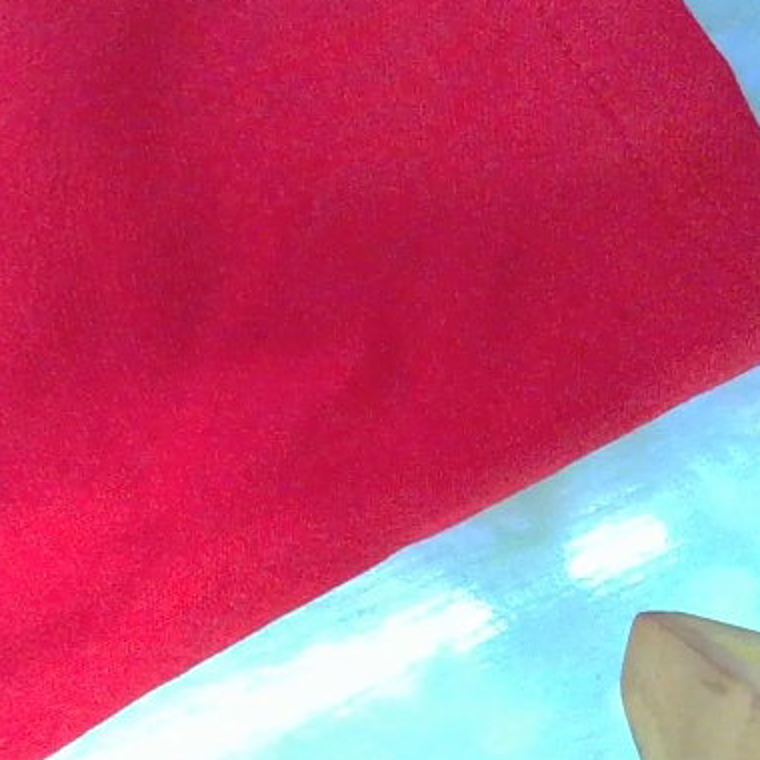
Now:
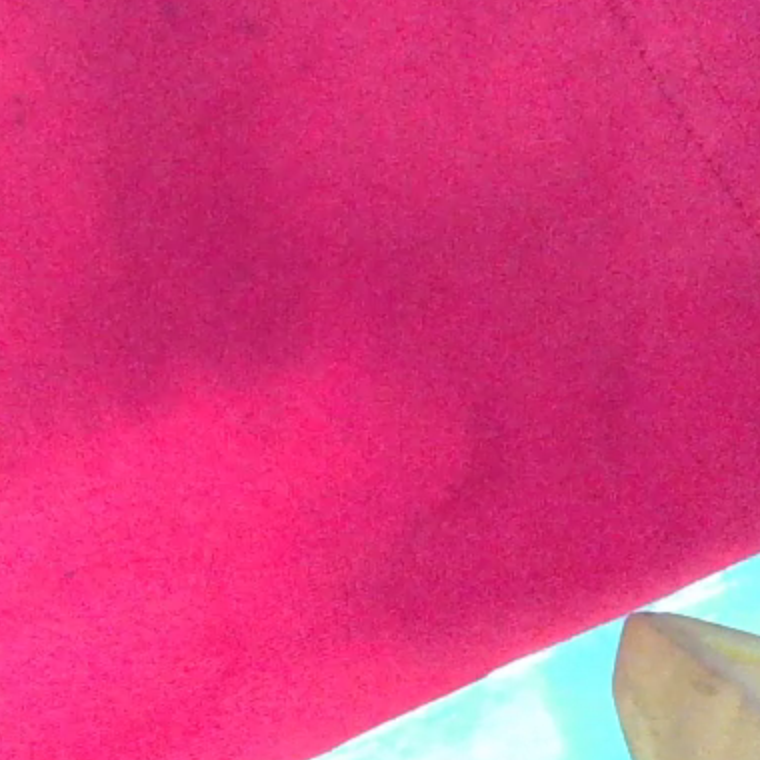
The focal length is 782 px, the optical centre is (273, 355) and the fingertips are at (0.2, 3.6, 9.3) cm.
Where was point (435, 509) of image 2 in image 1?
[339, 404]
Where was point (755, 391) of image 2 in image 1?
[624, 281]
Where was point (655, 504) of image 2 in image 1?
[534, 389]
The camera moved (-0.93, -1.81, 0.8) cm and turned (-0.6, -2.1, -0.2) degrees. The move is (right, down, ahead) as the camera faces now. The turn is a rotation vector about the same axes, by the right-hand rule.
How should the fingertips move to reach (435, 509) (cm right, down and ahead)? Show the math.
Match in image 1: (339, 404)
Lens distortion: small
With the camera's turn undone = (339, 404) rotated by (0.6, 2.1, 0.2) degrees = (368, 396)
Parallax in y = 396 − 509 = -113 px
Pixels from centre = 396 − 355 = 41 px
Depth = (focal length × move down − pixels from centre × move ahead) / parallax = (782 × (-1.81) − 41 × 0.8) / (-113) = (-1415.42 − 32.8) / (-113) = -1448.22 / (-113) = 12.8 cm
Right of the camera = (x − centre x) × depth / focal length = (435 − 273) × 12.8 / 782 = 2.7 cm
Down from the camera = (y − centre y) × depth / focal length = (509 − 355) × 12.8 / 782 = 2.5 cm
From the fingertips = (right, down, depth) − fingertips = (2.7, 2.5, 12.8) − (0.2, 3.6, 9.3) = (2.5, -1.1, 3.5) cm
Would closing now pinch that exact spot? no
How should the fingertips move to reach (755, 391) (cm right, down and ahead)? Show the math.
Match in image 1: (624, 281)
Lens distortion: small
With the camera's turn undone = (624, 281) rotated by (0.6, 2.1, 0.2) degrees = (660, 273)
Parallax in y = 273 − 391 = -118 px
Pixels from centre = 273 − 355 = -82 px
Depth = (focal length × move down − pixels from centre × move ahead) / parallax = (782 × (-1.81) − (-82) × 0.8) / (-118) = (-1415.42 − (-65.6)) / (-118) = -1349.82 / (-118) = 11.4 cm
Right of the camera = (x − centre x) × depth / focal length = (755 − 273) × 11.4 / 782 = 7.0 cm
Down from the camera = (y − centre y) × depth / focal length = (391 − 355) × 11.4 / 782 = 0.5 cm
From the fingertips = (right, down, depth) − fingertips = (7.0, 0.5, 11.4) − (0.2, 3.6, 9.3) = (6.8, -3.1, 2.1) cm
Would closing now pinch that exact spot? no
